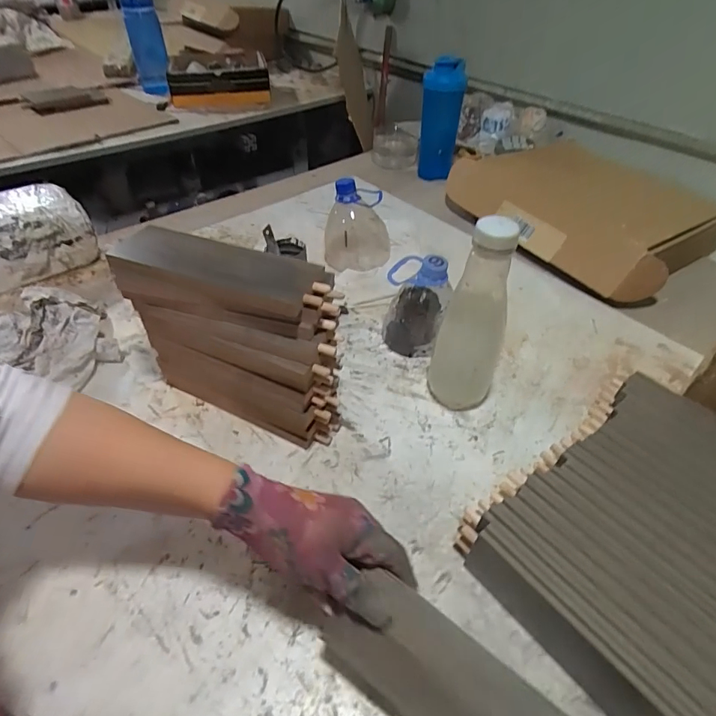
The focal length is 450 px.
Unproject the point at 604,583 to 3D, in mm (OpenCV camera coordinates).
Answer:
(190, 174, 347)

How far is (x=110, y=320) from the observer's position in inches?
26.24

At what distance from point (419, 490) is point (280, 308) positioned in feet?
0.779

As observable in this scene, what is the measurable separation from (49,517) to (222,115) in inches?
63.13

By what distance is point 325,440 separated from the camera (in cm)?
50.8

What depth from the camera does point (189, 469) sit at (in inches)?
12.56

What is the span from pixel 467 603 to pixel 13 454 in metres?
0.370

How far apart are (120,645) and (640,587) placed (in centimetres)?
41.3

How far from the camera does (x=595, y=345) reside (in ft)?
2.062

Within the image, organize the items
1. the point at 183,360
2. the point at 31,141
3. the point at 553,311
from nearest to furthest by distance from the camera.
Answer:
the point at 183,360 → the point at 553,311 → the point at 31,141

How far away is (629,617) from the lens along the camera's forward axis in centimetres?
33.2

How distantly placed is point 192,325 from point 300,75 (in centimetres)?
221.0

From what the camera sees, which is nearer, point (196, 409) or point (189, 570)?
point (189, 570)

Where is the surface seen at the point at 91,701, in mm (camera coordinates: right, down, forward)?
(-199, 257, 337)

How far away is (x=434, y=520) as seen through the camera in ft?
1.464

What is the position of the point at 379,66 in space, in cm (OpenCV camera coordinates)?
(9.5, -129.6, 200.2)

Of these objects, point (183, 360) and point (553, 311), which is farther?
point (553, 311)

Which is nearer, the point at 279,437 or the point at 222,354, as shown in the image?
the point at 222,354

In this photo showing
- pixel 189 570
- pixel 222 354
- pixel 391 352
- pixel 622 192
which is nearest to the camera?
pixel 189 570

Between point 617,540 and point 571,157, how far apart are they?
731 mm

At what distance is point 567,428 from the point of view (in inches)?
20.80

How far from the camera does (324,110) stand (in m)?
1.665

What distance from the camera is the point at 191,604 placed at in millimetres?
385
